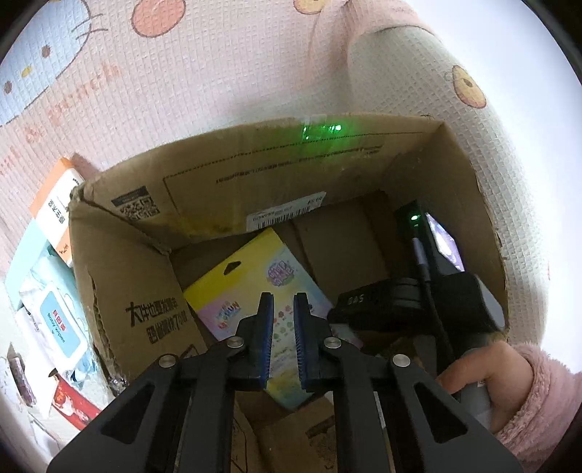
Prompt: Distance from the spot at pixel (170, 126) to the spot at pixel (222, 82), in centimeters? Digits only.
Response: 7.6

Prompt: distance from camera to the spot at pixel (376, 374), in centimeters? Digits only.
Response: 6.2

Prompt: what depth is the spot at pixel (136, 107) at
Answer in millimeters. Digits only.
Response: 167

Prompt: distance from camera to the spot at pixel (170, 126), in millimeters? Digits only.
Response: 202

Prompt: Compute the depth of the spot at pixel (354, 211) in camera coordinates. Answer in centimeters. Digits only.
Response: 23.2

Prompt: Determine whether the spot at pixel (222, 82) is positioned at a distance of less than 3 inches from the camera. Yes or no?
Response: no

